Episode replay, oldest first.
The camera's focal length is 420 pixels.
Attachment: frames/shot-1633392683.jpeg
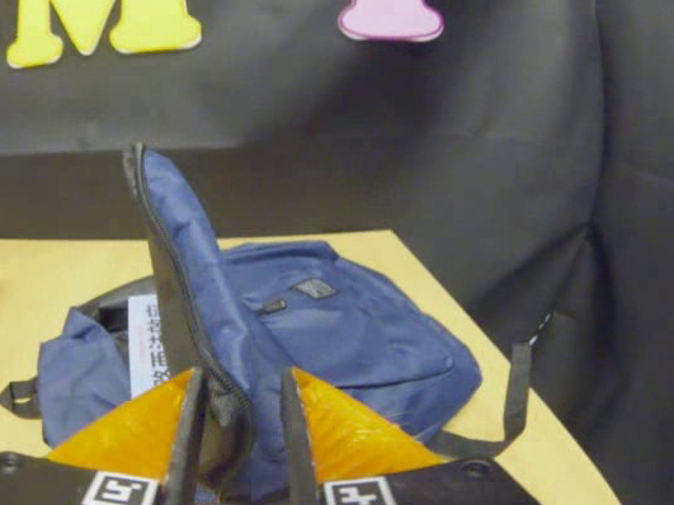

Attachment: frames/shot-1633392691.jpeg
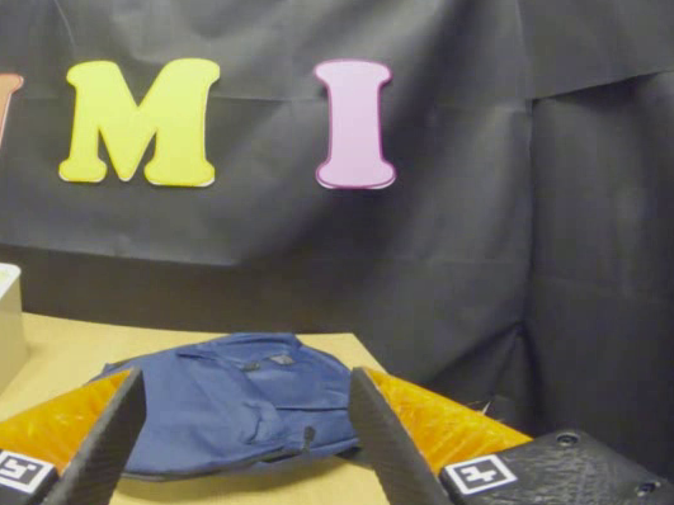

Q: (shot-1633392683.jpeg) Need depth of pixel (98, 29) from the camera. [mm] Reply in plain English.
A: Its depth is about 471 millimeters.
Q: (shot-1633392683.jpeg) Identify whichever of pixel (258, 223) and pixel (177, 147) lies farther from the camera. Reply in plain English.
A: Pixel (258, 223).
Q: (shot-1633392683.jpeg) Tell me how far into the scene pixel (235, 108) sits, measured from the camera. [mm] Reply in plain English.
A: Around 577 millimeters.
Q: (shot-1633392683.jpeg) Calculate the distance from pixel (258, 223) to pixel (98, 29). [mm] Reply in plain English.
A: They're about 458 millimeters apart.
